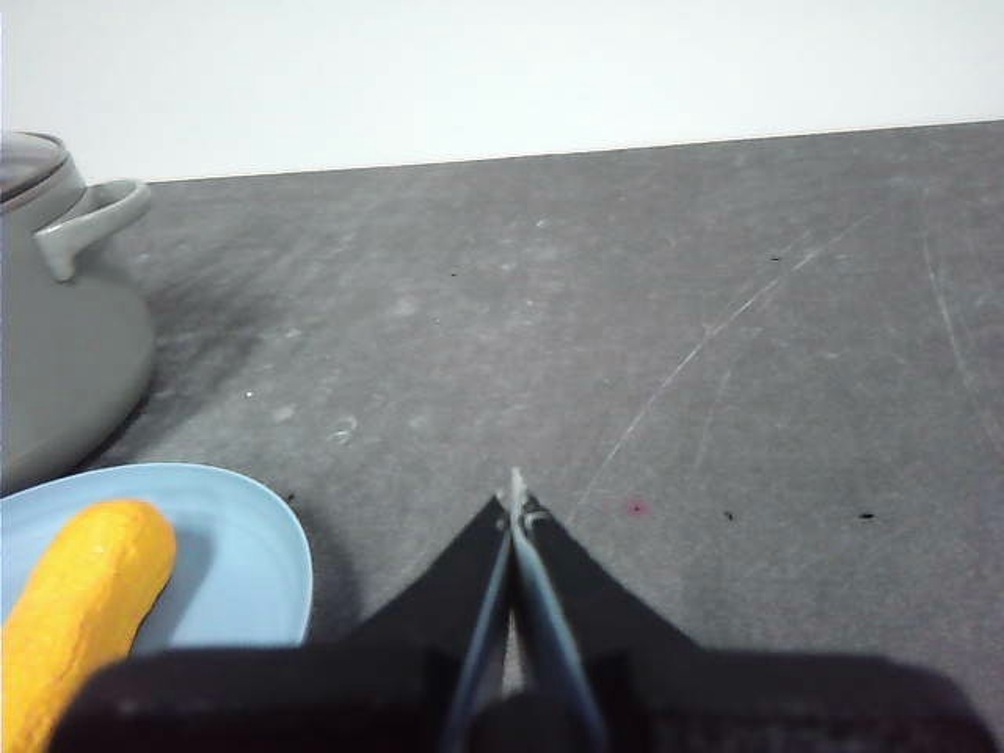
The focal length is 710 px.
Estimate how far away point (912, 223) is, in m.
0.505
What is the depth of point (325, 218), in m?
0.653
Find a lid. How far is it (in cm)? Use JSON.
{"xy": [29, 156], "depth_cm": 35.5}
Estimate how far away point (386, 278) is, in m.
0.530
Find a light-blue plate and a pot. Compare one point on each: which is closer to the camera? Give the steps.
Light-blue plate: at (242, 579), depth ~ 28.4 cm
Pot: at (79, 328), depth ~ 33.9 cm
Compare the depths: 28.4 < 33.9
Answer: light-blue plate
